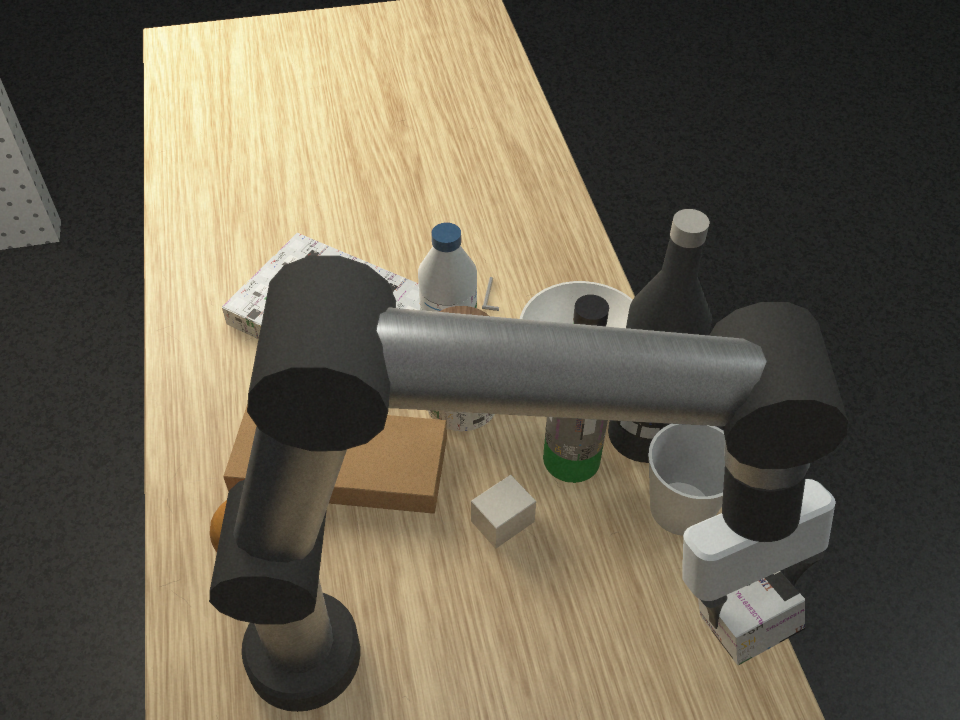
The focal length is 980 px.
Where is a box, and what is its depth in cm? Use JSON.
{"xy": [758, 617], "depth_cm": 78.2}
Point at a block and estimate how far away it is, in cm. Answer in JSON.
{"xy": [503, 511], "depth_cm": 94.1}
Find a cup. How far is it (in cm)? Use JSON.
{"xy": [688, 473], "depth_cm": 99.4}
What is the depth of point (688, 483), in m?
1.00
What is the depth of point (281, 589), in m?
0.70
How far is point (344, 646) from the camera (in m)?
0.86
